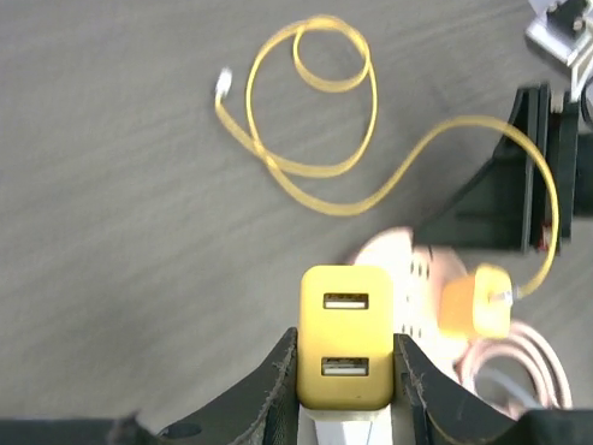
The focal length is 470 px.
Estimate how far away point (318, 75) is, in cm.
37.3
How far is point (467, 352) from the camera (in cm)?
35.4
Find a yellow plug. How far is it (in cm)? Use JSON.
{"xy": [475, 301], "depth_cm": 30.7}
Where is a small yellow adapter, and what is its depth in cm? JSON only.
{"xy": [344, 377], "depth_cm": 12.3}
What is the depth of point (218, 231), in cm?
31.3
